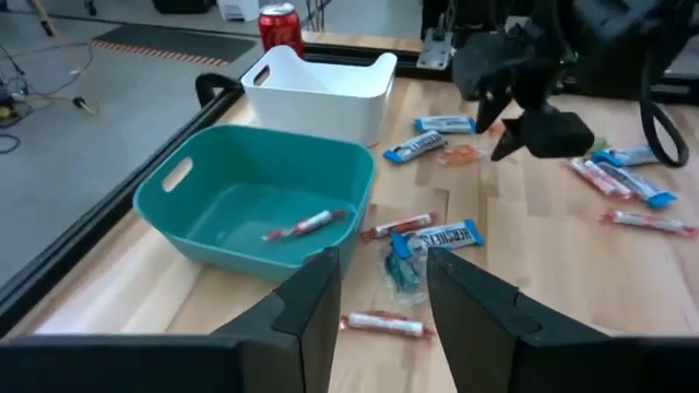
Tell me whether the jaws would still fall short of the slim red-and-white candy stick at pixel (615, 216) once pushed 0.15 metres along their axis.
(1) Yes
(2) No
(1)
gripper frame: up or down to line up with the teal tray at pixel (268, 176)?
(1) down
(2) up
(1)
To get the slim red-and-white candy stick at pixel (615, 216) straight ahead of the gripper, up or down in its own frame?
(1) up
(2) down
(2)
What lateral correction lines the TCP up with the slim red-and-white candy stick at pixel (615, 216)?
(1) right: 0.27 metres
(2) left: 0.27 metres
(1)
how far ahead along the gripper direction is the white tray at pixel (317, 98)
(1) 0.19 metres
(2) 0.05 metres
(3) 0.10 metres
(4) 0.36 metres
(4)
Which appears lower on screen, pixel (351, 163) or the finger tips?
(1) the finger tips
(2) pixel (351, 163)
(1)
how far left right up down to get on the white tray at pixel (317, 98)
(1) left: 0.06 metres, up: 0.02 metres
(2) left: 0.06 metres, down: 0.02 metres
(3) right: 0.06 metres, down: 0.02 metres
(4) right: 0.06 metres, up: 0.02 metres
(1)
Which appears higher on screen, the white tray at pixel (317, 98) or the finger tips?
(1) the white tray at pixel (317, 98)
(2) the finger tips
(1)
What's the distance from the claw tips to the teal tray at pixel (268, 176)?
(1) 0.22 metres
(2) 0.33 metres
(2)
